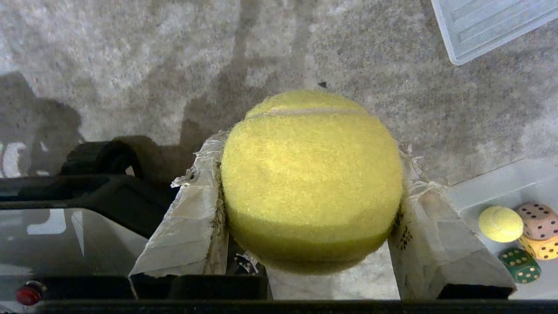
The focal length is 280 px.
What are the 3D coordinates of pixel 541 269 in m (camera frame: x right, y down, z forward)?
(0.513, 0.217, 0.542)

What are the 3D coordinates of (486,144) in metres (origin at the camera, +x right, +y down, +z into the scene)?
(0.368, -0.026, 0.492)

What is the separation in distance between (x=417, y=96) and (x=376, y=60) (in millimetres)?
94

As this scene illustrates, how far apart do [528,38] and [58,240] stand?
27.37 inches

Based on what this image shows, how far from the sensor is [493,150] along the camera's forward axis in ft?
1.625

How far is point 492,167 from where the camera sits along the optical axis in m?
0.508

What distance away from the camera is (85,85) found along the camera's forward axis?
19.35 inches

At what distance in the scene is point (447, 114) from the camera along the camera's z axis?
477mm

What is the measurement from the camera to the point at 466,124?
0.482 metres

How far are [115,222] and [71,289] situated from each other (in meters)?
0.125

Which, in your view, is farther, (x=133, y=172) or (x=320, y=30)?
(x=133, y=172)

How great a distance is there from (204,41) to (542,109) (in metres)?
0.575

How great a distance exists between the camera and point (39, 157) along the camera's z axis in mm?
552

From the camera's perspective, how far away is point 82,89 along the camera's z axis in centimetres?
49.5

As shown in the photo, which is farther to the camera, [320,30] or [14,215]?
[320,30]

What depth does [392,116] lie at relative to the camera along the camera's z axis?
0.482 metres

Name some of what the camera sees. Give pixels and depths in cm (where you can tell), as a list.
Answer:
- green die (520,264): 53.3 cm
- tan die (539,215): 49.4 cm
- fuzzy yellow-green tennis ball (311,179)
- yellow die (542,247): 50.4 cm
- clear box (493,183)

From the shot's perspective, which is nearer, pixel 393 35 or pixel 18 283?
pixel 18 283
